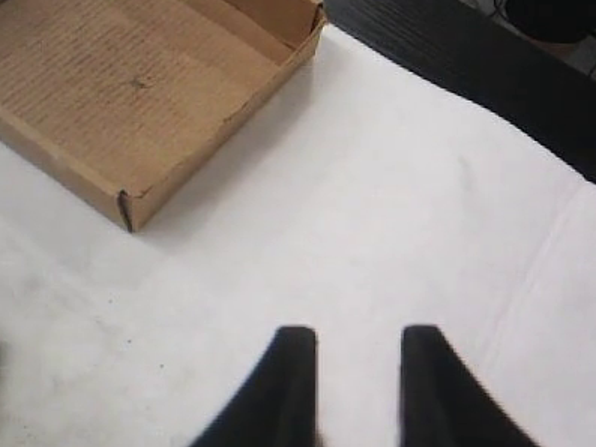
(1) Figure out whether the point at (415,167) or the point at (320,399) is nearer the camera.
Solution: the point at (320,399)
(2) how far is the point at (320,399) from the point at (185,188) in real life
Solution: roughly 12.5 centimetres
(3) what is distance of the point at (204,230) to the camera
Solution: roughly 36.7 centimetres
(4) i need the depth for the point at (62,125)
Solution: roughly 38.4 centimetres
